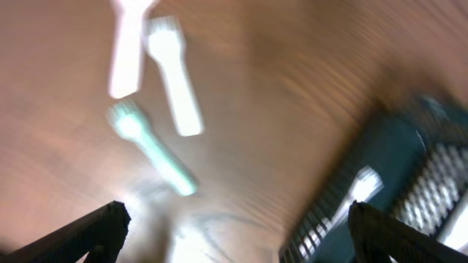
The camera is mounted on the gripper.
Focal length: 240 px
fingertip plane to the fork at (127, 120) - 0.217 m.
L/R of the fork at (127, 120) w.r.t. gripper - Left.
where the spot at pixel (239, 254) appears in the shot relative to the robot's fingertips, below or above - Below.
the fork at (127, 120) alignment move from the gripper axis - Left 0.143 m, then down 0.051 m.
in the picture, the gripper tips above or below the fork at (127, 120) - Below.
